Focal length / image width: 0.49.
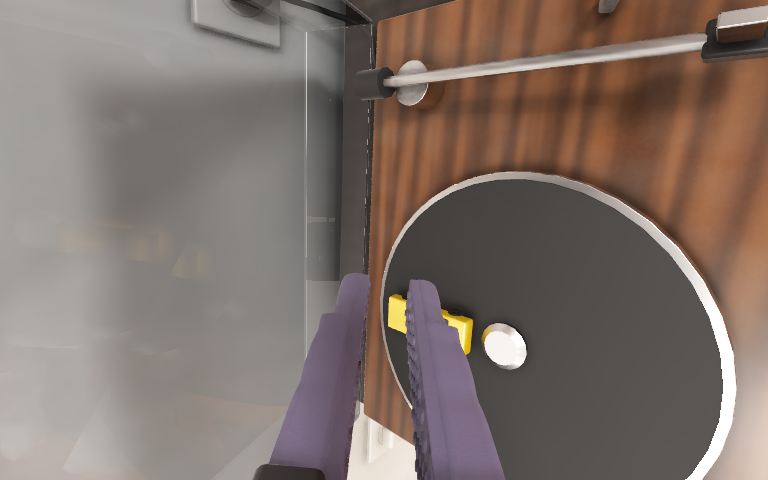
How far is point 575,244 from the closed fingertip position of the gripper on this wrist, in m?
0.132

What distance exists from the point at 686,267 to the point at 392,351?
224mm

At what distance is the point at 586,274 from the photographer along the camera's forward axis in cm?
22.9

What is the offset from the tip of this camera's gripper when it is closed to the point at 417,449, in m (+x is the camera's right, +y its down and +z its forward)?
(0.006, 0.026, -0.075)

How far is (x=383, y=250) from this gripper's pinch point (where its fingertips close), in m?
0.190

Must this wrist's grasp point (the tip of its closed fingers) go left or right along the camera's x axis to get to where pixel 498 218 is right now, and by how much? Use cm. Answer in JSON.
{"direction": "right", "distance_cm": 7.6}

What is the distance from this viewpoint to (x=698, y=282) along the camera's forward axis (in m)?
0.196

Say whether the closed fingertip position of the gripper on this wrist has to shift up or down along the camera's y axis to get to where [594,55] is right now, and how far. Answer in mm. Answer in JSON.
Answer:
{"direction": "up", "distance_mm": 116}

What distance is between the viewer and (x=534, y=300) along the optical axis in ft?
0.827

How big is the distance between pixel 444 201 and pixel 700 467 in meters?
0.211

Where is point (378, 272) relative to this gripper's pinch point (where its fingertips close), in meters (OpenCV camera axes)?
(-0.007, 0.007, 0.197)

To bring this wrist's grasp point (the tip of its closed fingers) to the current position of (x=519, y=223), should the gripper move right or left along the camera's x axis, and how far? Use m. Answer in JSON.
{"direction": "right", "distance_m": 0.087}

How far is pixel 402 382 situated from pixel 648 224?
8.93 inches

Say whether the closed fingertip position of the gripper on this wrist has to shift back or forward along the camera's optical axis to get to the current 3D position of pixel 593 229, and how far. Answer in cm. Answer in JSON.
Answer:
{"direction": "forward", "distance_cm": 5.7}

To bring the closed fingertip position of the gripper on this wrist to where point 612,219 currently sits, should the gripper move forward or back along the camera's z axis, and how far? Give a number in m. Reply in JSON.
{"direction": "forward", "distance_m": 0.050}

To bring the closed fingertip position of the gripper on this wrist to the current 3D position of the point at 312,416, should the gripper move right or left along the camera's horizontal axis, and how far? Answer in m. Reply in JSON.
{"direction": "left", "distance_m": 0.017}

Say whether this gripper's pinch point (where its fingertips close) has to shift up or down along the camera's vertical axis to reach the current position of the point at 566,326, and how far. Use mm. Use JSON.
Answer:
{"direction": "down", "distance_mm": 31}

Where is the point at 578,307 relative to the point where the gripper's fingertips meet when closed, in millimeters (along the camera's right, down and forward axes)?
(117, 18, 68)

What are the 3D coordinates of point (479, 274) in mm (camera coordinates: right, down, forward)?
(69, 25, 277)

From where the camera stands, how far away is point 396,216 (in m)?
0.341
